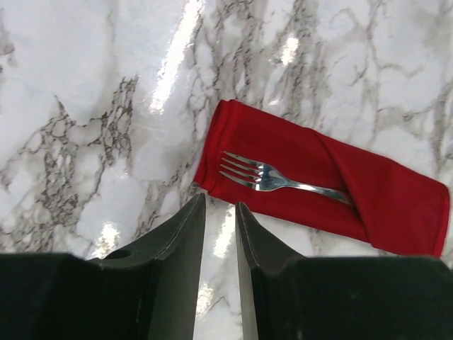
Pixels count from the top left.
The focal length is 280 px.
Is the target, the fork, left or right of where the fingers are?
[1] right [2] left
1

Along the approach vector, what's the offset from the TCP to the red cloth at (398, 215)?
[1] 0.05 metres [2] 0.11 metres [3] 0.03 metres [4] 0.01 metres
1

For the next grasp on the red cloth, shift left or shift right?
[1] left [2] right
2

